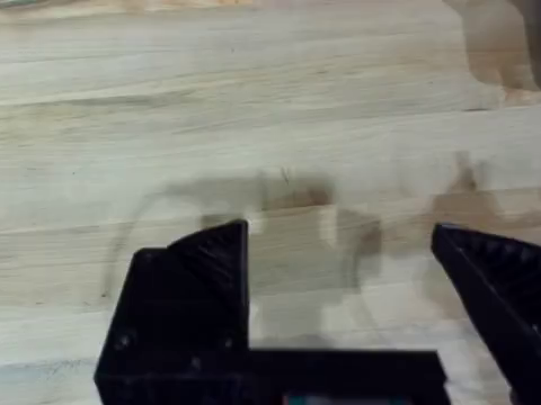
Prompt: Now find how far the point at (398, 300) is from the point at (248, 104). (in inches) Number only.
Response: 10.6

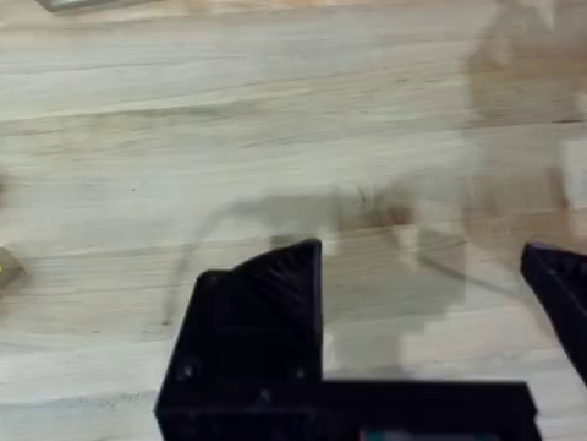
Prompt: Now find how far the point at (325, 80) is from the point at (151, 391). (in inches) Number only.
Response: 13.8

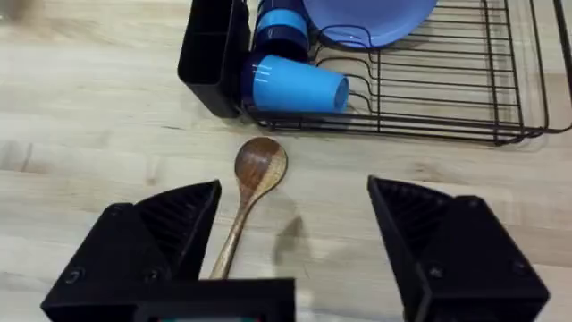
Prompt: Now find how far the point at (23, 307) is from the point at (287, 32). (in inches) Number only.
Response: 19.4

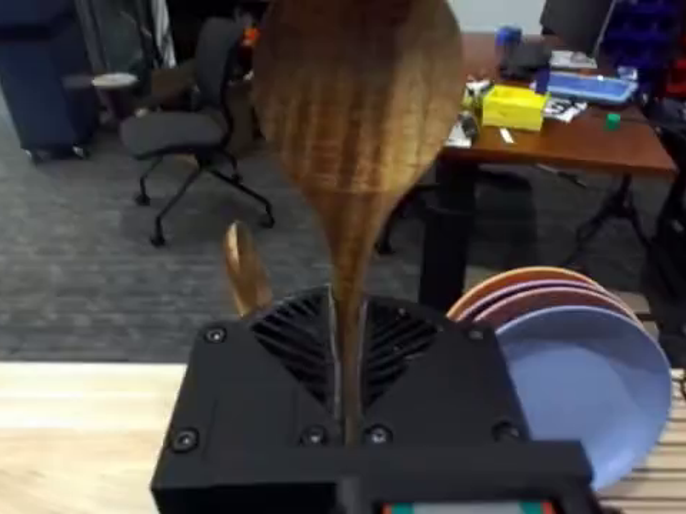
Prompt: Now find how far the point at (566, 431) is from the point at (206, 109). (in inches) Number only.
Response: 103.1

